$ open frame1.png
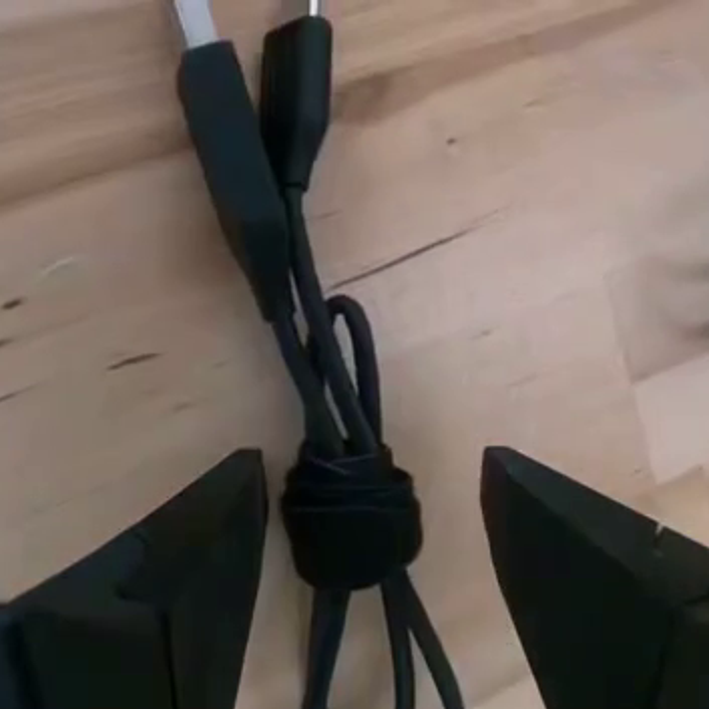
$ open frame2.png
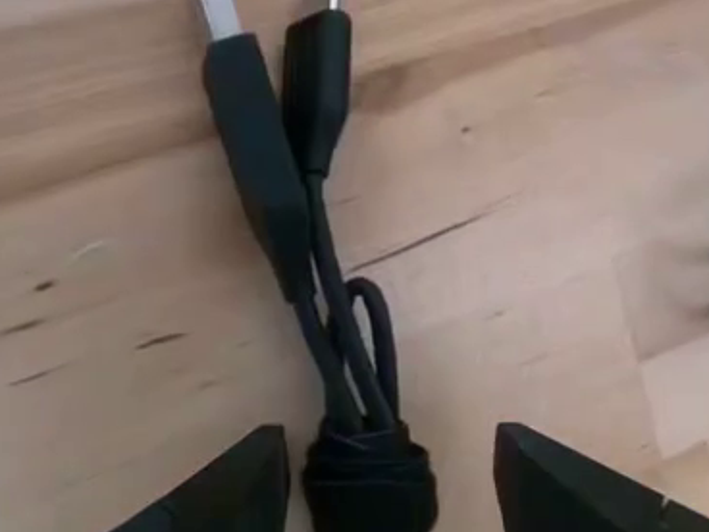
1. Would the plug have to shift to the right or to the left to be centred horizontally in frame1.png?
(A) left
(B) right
(B)
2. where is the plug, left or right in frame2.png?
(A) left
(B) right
(A)
